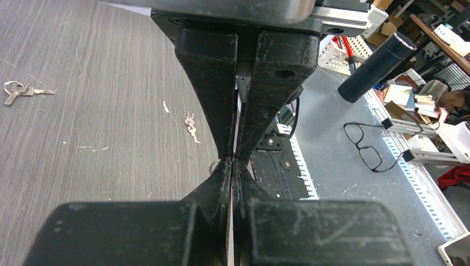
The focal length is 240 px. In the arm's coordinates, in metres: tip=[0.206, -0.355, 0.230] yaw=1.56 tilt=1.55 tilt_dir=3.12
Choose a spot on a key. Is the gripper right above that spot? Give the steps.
Key: at (15, 88)
Spot straight below the gripper: (229, 163)
Offset right in the picture ≈ -0.253 m
Offset up in the picture ≈ 0.185 m
Picture right, in the arm's axes = (cos(yaw), sin(yaw)) = (cos(1.56), sin(1.56)) = (0.011, 1.000)
Picture up, in the arm's axes = (-sin(yaw), cos(yaw)) = (-1.000, 0.011)
Move = offset right × picture right + offset up × picture up = -0.253 × (0.011, 1.000) + 0.185 × (-1.000, 0.011) = (-0.188, -0.251) m
Target = tip + move = (0.206, -0.355) + (-0.188, -0.251) = (0.018, -0.606) m
Distance to move = √((-0.188)² + (-0.251)²) = 0.314 m
Lined up (within 0.02 m)? 0.314 ≥ 0.02, so no
